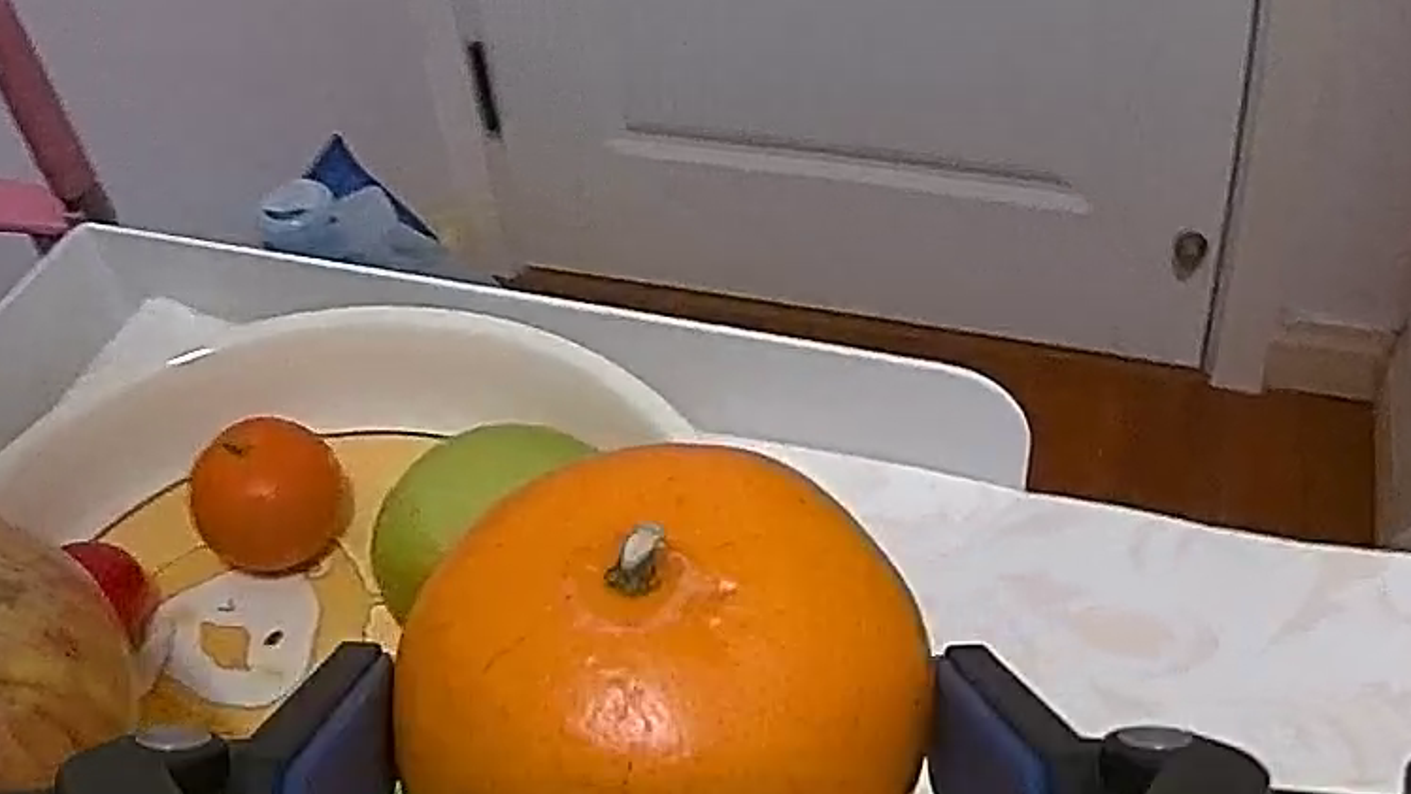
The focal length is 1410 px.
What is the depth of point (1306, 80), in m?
1.106
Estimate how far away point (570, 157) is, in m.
1.477
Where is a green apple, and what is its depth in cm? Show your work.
Location: (449, 476)
Edge pixels: (371, 574), (538, 426)
Size in pixels = √((538 − 371)² + (574 − 426)²) = 223 px
Actual size ≈ 4.5 cm
Distance from the camera = focal length × actual size ÷ size in pixels = 1410 × 4.5 ÷ 223 = 28.5 cm
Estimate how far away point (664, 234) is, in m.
1.510
